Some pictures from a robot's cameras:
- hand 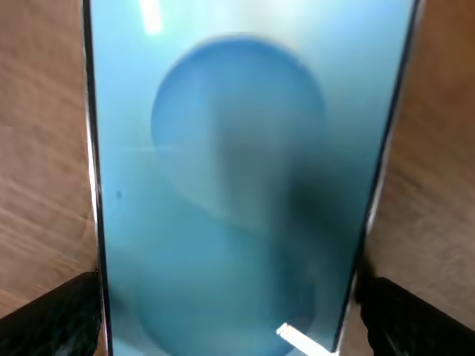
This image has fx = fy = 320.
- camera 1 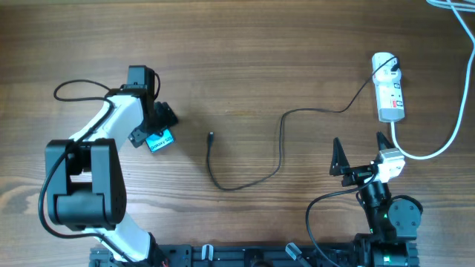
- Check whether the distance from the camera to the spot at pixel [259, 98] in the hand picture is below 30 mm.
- No
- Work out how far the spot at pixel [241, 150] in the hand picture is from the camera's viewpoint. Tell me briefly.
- 80 mm from the camera.
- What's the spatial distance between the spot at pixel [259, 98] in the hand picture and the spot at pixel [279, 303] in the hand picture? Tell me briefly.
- ~60 mm
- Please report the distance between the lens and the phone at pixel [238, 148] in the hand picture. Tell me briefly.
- Roughly 80 mm from the viewpoint.
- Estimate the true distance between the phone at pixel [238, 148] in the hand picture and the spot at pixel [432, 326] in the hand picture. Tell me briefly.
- It comes to 58 mm.
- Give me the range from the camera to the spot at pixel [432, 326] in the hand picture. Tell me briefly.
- 67 mm.
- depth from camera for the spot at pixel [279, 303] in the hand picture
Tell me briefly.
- Its depth is about 95 mm.
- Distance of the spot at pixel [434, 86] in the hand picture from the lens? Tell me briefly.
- 81 mm from the camera.
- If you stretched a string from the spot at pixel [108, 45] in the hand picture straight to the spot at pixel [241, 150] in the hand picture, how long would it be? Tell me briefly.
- Looks like 39 mm.
